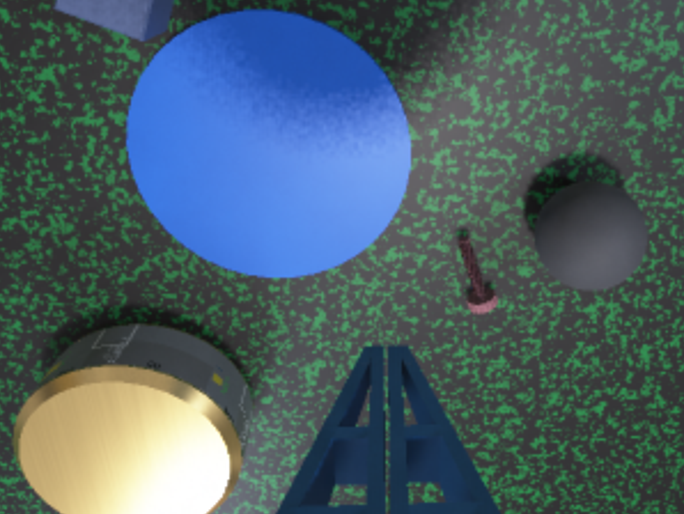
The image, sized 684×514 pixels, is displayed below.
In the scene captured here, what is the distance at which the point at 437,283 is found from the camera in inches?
10.02

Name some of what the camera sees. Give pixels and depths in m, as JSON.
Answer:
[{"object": "bolt", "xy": [478, 292], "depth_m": 0.246}, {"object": "can", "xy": [136, 430], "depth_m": 0.249}, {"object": "ball", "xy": [591, 235], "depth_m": 0.201}, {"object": "coaster", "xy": [269, 143], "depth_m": 0.226}]

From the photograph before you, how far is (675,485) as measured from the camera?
0.30 meters

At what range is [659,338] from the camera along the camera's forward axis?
0.862 feet

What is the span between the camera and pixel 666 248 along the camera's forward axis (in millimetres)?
242

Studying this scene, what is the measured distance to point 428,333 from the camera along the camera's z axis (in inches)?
10.47

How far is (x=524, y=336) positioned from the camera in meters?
0.27

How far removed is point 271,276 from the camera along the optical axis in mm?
251
